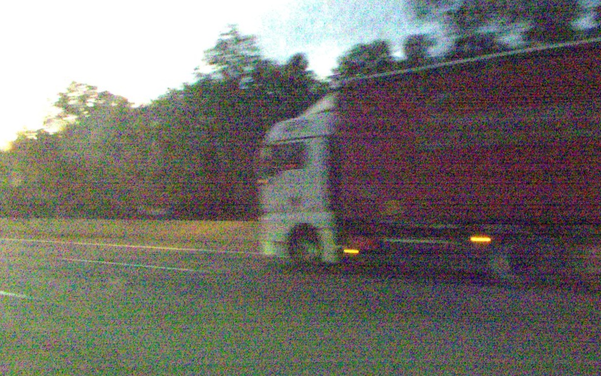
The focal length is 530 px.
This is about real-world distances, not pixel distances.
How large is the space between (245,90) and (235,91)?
211 cm

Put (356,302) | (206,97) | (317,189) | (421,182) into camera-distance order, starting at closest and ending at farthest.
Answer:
1. (356,302)
2. (421,182)
3. (317,189)
4. (206,97)

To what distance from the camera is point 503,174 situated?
8904 mm

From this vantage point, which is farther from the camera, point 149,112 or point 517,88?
point 149,112

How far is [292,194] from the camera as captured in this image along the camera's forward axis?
1218 cm

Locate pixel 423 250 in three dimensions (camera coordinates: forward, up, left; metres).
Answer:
(10.19, -1.19, -2.43)

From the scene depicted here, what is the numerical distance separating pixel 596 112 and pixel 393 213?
4.18 meters

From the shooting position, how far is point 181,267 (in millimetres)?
12894

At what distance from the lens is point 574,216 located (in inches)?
319

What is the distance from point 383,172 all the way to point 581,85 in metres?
4.02

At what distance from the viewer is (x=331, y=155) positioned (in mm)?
11468

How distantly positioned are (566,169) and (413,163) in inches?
115

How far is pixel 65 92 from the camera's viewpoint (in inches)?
2509

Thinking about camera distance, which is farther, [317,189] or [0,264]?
[0,264]

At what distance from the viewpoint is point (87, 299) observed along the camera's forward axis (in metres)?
8.88

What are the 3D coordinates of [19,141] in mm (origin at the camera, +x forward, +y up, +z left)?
(63763, 4764, 30412)

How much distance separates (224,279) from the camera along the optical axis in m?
10.7

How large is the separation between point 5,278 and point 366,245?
23.5 ft

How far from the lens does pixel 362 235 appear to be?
1096cm

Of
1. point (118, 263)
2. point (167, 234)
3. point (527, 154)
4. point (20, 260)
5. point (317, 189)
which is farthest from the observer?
point (167, 234)

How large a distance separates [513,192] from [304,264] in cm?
575

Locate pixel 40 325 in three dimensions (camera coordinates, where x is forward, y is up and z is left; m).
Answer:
(7.05, -1.64, 3.17)

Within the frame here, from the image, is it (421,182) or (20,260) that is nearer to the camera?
(421,182)
